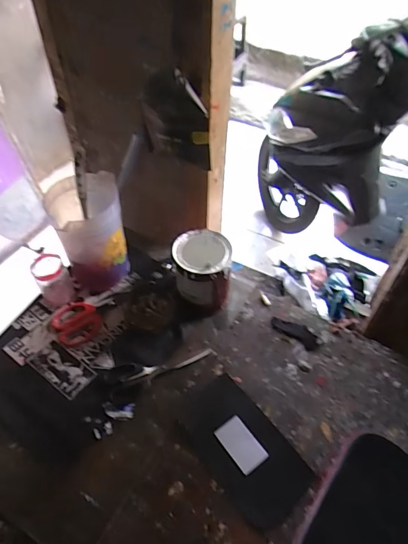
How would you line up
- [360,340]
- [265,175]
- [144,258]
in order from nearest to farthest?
[360,340] < [144,258] < [265,175]

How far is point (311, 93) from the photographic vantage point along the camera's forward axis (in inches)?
44.26

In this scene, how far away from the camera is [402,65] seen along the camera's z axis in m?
0.890

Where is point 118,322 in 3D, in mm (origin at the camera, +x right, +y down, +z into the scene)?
(-169, 100, 802)

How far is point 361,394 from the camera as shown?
71.8 cm

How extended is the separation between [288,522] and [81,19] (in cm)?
87.6

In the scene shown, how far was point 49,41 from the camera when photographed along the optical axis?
80.6cm

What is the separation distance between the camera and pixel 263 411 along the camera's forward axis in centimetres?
70.6

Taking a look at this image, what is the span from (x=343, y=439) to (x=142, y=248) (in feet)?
1.908

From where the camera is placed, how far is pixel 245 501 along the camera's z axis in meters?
0.612

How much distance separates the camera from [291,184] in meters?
1.585

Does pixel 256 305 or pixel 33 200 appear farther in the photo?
pixel 33 200

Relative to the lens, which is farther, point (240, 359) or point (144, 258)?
point (144, 258)

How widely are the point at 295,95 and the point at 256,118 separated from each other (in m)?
1.261

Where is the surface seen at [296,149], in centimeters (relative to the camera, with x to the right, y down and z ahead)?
(27.5, -36.5, 120.6)

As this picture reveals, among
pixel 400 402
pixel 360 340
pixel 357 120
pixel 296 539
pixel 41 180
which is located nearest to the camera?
pixel 296 539

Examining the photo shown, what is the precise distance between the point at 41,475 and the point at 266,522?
353 mm

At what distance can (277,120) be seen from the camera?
50.25 inches

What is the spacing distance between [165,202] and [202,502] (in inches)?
22.08

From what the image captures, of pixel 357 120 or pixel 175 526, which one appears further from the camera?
pixel 357 120

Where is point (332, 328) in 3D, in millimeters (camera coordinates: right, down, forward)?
(255, 111, 801)

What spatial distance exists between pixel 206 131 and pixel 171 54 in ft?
0.631

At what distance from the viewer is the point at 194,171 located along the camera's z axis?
0.772 m
